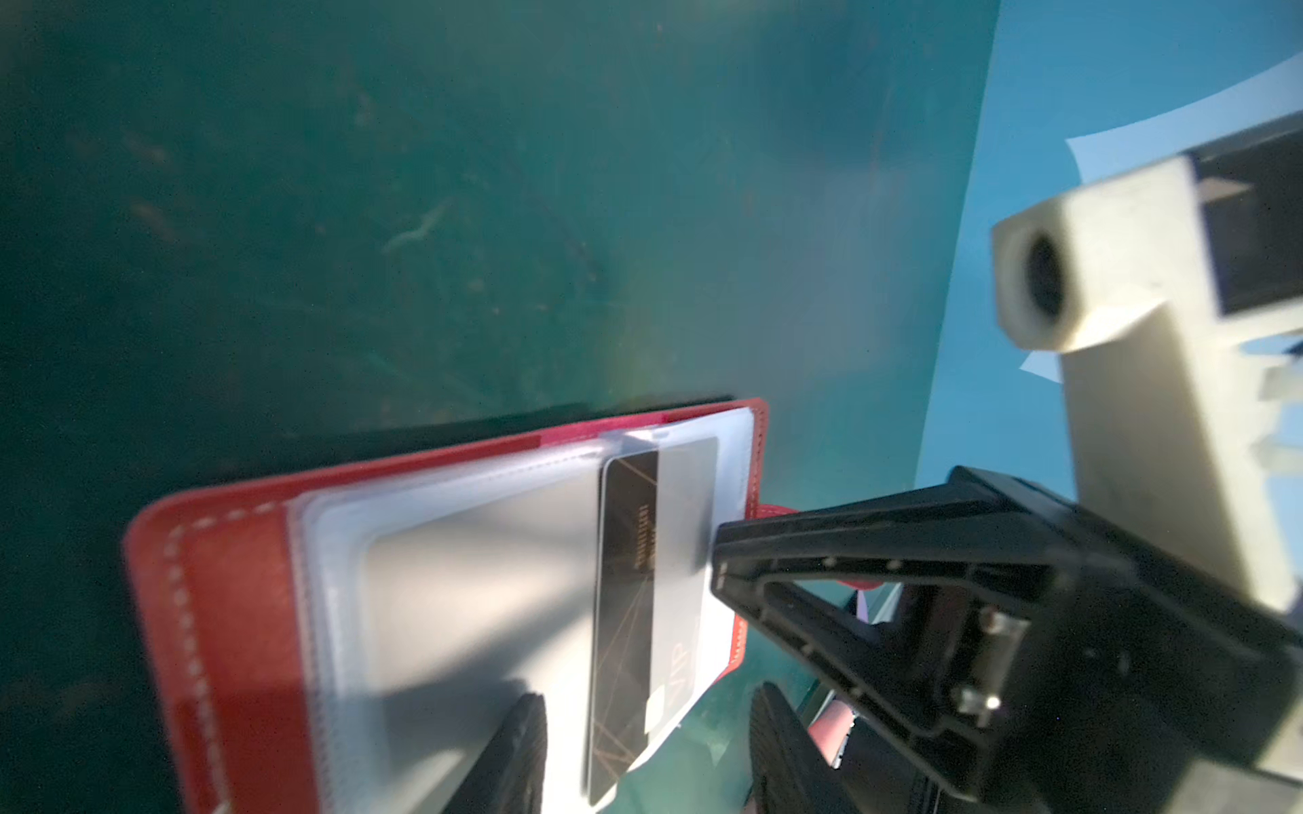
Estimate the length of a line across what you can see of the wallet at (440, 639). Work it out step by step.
Real span ≈ 12.5 cm
Endpoints: (156, 690), (708, 592)
Span in pixels = √((708 − 156)² + (690 − 592)²) = 561 px
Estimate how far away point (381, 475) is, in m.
0.073
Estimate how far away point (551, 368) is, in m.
0.097
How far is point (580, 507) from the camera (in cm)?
10.3
